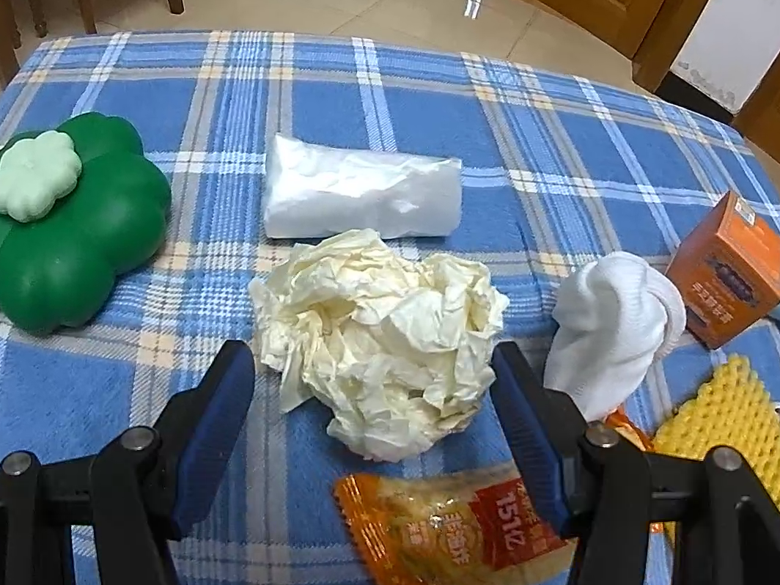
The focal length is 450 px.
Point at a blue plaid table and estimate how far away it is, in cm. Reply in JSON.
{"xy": [125, 393], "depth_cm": 12.2}
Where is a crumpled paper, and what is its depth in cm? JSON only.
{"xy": [382, 333], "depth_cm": 10.5}
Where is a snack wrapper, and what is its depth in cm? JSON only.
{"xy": [455, 538], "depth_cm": 9.8}
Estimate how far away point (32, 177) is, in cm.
12.0
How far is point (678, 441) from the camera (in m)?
0.121
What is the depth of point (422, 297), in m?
0.107
